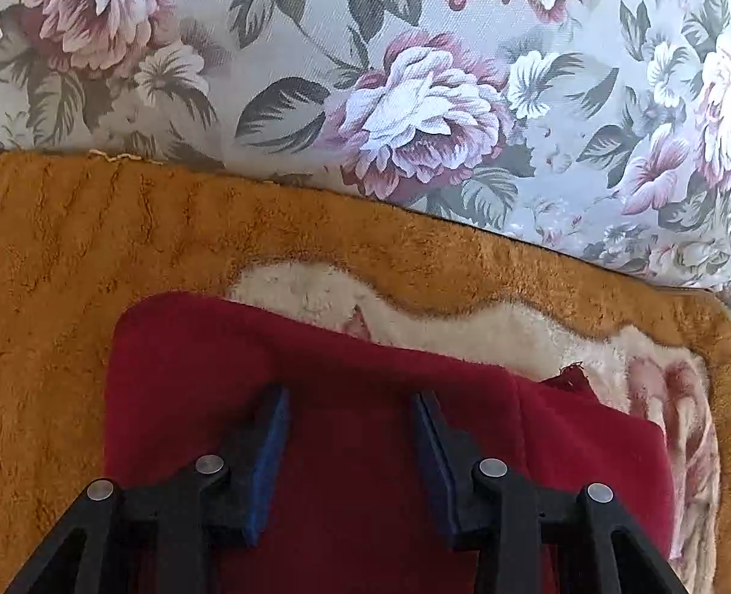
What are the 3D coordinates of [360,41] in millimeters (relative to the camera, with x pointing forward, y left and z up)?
(121, 1, 101)

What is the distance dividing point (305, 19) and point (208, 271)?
10.6 cm

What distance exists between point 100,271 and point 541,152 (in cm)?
20.8

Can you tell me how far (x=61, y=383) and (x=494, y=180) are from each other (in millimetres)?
210

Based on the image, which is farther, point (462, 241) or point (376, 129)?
point (462, 241)

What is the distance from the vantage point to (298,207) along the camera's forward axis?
0.166 m

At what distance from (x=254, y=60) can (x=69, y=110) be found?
0.094m

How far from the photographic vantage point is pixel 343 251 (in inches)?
6.46

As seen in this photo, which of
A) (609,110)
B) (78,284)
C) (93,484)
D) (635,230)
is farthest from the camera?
(635,230)

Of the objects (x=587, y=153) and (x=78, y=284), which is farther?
(x=587, y=153)

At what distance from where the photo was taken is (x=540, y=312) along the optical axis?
0.632 ft

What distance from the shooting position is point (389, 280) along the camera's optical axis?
0.166 m

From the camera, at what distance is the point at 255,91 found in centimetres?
13.3

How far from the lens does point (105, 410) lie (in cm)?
9.0

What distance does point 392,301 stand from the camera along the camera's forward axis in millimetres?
162

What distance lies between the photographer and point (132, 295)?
0.118 meters

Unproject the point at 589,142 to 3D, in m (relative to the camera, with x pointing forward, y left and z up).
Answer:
(0.161, -0.121, 0.084)

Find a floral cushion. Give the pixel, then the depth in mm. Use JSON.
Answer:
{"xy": [412, 66], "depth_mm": 132}
